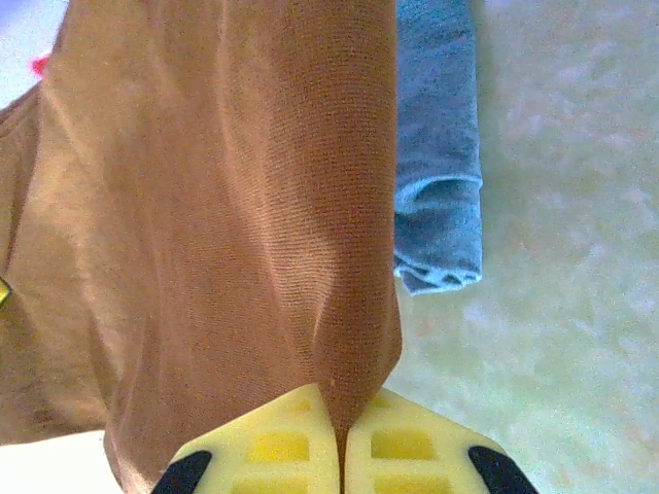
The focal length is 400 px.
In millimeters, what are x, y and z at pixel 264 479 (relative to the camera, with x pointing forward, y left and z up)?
(58, 10, -34)

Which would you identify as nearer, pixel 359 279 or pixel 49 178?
pixel 359 279

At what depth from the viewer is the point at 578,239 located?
0.775 feet

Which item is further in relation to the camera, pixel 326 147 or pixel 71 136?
pixel 71 136

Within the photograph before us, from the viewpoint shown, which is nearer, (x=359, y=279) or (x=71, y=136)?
(x=359, y=279)

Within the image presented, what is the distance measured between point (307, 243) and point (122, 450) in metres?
0.236

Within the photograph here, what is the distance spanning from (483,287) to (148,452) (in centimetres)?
23.1

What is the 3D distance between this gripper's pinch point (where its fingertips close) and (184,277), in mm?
139

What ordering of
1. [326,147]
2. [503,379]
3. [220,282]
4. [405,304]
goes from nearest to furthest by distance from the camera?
1. [326,147]
2. [220,282]
3. [503,379]
4. [405,304]

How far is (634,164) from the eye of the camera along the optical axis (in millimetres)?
218

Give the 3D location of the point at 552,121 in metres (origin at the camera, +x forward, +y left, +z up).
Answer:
(0.249, -0.138, 0.079)

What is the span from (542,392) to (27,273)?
0.352 meters

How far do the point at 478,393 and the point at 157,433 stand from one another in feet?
0.671

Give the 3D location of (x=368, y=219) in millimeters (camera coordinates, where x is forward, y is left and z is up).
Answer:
(76, -7, 5)

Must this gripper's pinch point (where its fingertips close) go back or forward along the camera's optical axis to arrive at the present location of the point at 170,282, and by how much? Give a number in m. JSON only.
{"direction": "forward", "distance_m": 0.123}

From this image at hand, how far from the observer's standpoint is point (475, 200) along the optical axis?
0.852 feet

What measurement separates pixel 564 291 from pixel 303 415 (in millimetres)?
220

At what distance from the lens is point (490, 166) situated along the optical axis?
0.908ft

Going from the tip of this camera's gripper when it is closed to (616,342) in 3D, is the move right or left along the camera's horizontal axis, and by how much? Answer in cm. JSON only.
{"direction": "right", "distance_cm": 15.6}

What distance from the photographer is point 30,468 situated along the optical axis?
0.594 metres

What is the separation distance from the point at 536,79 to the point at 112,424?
1.180 feet

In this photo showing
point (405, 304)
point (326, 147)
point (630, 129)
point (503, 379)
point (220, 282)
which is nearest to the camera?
point (326, 147)

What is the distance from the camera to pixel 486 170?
27.9cm

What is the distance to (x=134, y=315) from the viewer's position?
0.808ft

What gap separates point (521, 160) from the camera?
262mm

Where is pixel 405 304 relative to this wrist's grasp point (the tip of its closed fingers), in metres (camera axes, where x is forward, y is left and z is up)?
(0.228, -0.056, -0.009)

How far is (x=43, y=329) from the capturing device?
0.922 feet
